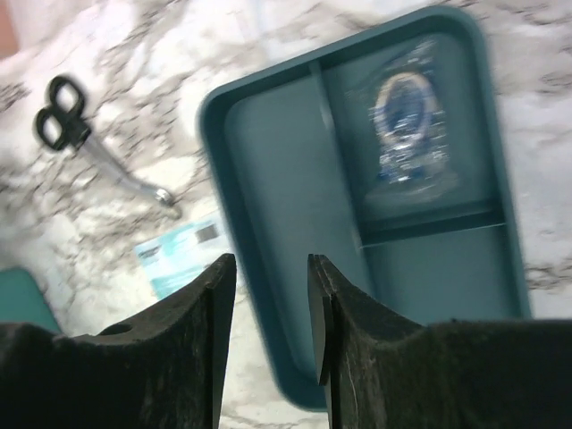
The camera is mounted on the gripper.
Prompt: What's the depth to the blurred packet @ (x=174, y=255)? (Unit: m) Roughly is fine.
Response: 0.27 m.

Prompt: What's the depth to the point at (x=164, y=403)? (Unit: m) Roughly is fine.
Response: 0.06 m.

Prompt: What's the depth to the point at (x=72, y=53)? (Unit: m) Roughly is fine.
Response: 0.26 m.

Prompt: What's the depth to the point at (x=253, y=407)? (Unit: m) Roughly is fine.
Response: 0.29 m.

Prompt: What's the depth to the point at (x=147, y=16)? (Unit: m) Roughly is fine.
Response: 0.23 m.

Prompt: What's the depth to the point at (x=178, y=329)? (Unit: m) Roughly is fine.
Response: 0.07 m.

